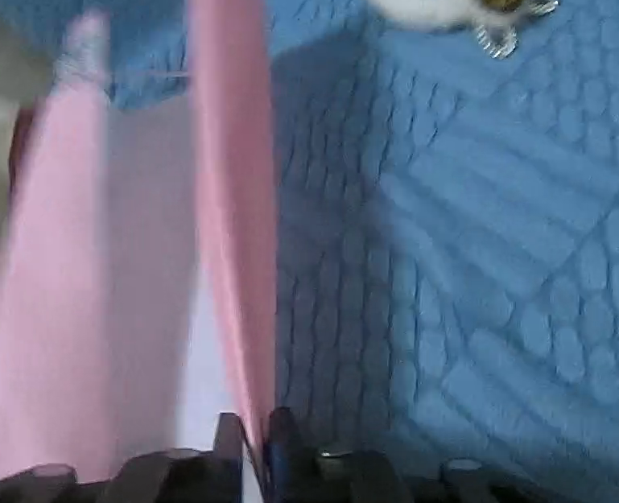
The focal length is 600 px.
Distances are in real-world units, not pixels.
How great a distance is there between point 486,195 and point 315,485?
10.5 cm

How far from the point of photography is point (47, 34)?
29.6cm

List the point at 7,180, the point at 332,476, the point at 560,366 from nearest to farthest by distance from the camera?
1. the point at 332,476
2. the point at 560,366
3. the point at 7,180

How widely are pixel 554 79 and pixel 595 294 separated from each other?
70mm

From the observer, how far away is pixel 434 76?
19.3 cm

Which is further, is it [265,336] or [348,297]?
[348,297]

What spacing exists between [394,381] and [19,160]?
0.242 m

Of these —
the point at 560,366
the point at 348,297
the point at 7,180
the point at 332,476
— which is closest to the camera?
the point at 332,476

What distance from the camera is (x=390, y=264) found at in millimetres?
175

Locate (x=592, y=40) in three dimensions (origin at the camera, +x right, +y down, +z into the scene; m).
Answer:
(0.089, -0.066, 0.163)

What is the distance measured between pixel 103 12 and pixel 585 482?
0.300m

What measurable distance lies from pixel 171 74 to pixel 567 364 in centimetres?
23.3

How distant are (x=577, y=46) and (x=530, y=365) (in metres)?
0.101

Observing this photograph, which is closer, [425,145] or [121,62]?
[425,145]

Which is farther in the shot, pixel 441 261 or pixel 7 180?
pixel 7 180

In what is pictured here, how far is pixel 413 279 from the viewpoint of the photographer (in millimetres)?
169

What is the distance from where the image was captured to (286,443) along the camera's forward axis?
10.8cm

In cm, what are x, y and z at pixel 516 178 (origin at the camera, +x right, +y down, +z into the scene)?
(5.9, -2.1, 16.2)

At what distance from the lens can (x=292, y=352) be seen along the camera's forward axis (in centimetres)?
18.5

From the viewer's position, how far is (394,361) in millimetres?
163

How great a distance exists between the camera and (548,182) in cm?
15.5

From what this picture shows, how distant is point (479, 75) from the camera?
18.3cm

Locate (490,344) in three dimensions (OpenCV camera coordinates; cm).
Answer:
(4.7, 2.3, 14.7)
